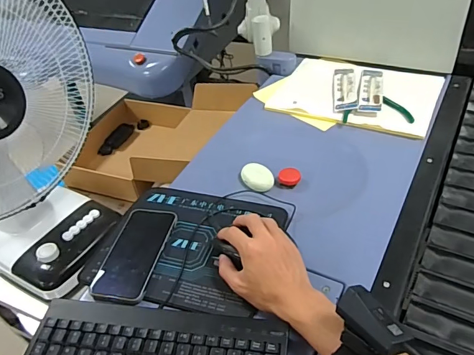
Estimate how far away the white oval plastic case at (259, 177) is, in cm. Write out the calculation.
Opposite edges: (240, 177), (274, 177)
Real size parallel to the image plane ≈ 6.0 cm
Size in pixels = 274 - 240 = 34 px
Focal length ≈ 390 px
Depth = focal length * real size / size in pixels = 390 * 6.0 / 34 = 68.8 cm
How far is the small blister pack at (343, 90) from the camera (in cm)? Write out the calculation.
Opposite edges: (341, 68), (342, 112)
Real size parallel to the image plane ≈ 9.3 cm
Size in pixels = sqrt((342 - 341)^2 + (112 - 68)^2) = 44 px
Depth = focal length * real size / size in pixels = 390 * 9.3 / 44 = 82.4 cm
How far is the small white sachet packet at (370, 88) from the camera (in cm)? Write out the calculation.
Opposite edges: (372, 70), (369, 112)
Real size parallel to the image plane ≈ 8.8 cm
Size in pixels = sqrt((372 - 369)^2 + (112 - 70)^2) = 42 px
Depth = focal length * real size / size in pixels = 390 * 8.8 / 42 = 81.7 cm
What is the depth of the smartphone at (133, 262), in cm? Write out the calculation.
Opposite edges: (151, 210), (112, 301)
Real size parallel to the image plane ≈ 14.0 cm
Size in pixels = sqrt((151 - 112)^2 + (301 - 210)^2) = 99 px
Depth = focal length * real size / size in pixels = 390 * 14.0 / 99 = 55.2 cm
